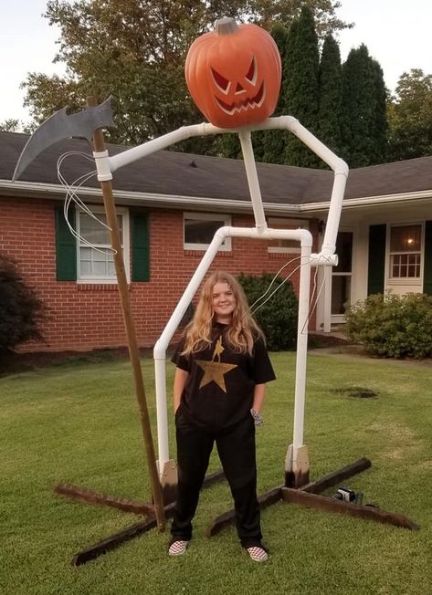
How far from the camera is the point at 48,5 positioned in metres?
27.0

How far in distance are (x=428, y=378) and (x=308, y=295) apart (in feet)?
15.2

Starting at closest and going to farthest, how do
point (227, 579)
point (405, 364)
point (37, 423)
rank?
point (227, 579)
point (37, 423)
point (405, 364)

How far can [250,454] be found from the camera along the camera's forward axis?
9.33ft

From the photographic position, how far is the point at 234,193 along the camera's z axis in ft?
36.1

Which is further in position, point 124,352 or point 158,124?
point 158,124

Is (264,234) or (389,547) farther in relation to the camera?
(264,234)

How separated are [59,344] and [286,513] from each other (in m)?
6.94

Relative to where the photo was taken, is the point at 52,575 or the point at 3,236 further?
the point at 3,236

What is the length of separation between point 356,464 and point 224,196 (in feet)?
23.9

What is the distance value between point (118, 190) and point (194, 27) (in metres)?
18.7

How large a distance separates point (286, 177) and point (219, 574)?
1179 centimetres

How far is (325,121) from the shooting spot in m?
21.9

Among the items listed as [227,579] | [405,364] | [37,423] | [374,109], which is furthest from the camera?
[374,109]

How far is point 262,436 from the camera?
488 cm

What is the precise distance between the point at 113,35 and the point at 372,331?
22.9m

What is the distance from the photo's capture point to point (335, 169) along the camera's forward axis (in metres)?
3.29

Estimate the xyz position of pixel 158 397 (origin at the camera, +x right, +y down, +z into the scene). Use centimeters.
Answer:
(-31, 54, 315)

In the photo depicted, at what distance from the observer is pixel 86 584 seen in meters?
2.62

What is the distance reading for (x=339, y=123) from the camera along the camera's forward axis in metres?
22.3

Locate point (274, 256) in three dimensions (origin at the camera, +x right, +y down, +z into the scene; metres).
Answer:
(1.18, -0.82, 11.79)

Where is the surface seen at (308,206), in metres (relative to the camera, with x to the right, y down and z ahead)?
(1.77, -1.74, 11.23)

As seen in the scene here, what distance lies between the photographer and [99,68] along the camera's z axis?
25031mm
